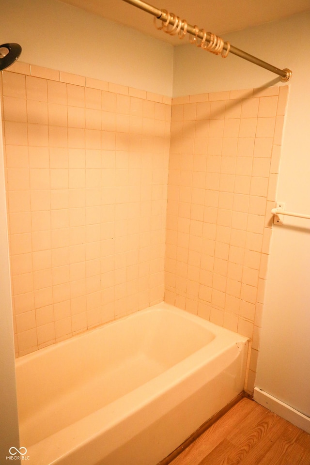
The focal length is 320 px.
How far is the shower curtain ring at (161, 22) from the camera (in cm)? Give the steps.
Edges: (161, 11), (161, 30)
True size ≈ 6.9 cm
Size in the image = 30 − 11 = 19 px
Distance from the camera = focal length × true size / size in the image = 320 × 6.9 / 19 = 116.2 cm
